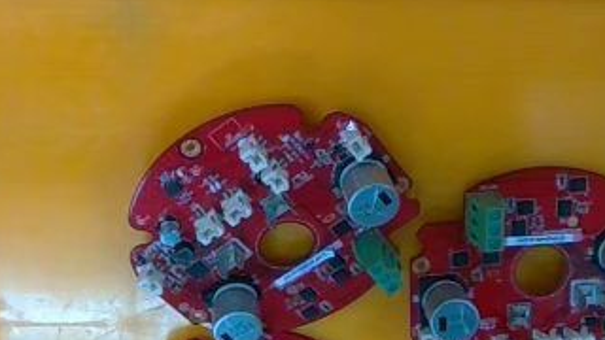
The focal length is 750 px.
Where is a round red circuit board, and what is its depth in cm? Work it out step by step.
Pixel: (212, 206)
Opposite edges: (129, 218), (413, 218)
Size in pixels = 413 - 129 = 284 px
Actual size ≈ 9.3 cm
Depth = focal length × actual size / size in pixels = 750 × 9.3 / 284 = 24.6 cm
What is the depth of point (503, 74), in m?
0.237
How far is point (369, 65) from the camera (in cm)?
23.4
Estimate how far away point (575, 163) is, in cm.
25.0
